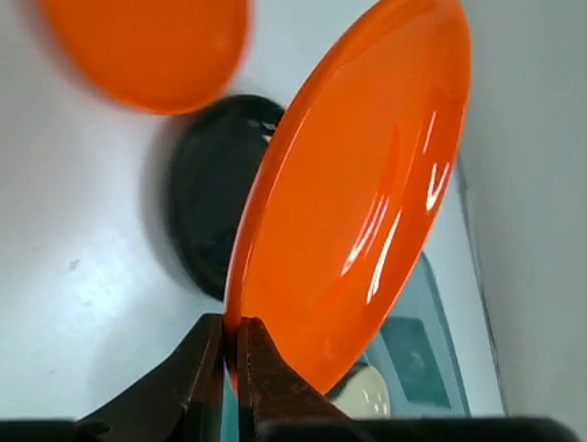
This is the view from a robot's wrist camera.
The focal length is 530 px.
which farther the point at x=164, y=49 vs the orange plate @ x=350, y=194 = point at x=164, y=49
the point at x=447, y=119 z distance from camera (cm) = 21.8
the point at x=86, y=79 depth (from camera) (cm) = 30.1
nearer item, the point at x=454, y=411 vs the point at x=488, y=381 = point at x=454, y=411
